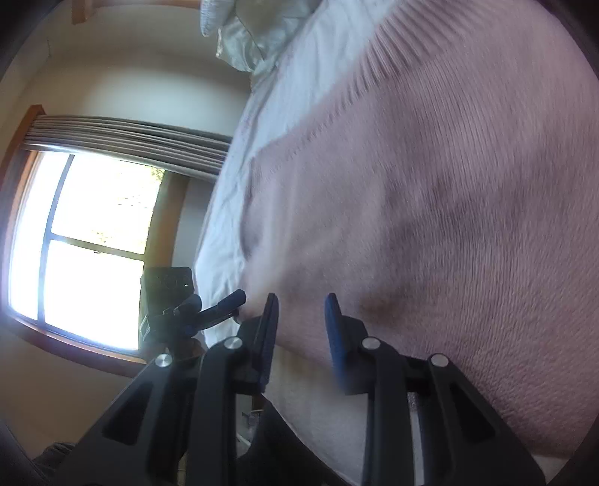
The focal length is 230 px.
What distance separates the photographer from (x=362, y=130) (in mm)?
162

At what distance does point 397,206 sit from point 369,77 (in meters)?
0.122

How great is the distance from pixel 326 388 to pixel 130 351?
5.449 feet

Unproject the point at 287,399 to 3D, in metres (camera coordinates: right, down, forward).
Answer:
(-0.014, 0.159, 0.197)

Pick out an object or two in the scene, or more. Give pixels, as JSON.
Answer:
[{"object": "bright window", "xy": [82, 246]}, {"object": "pale pillows", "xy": [258, 40]}]

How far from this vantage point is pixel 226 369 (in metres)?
0.066

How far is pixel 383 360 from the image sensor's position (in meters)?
0.068

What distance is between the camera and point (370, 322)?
0.128m

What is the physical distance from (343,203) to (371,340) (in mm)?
118

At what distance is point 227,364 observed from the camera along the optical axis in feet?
0.224

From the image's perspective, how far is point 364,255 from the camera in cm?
14.3

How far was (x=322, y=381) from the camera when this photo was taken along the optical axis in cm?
15.8

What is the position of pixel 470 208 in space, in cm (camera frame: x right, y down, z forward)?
(7.7, -1.6, 8.3)

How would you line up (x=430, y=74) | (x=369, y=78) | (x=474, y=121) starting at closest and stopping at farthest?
(x=474, y=121) → (x=430, y=74) → (x=369, y=78)

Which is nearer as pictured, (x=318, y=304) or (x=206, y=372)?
(x=206, y=372)

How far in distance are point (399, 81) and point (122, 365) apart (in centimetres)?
177.5

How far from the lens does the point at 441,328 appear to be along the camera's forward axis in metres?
0.086
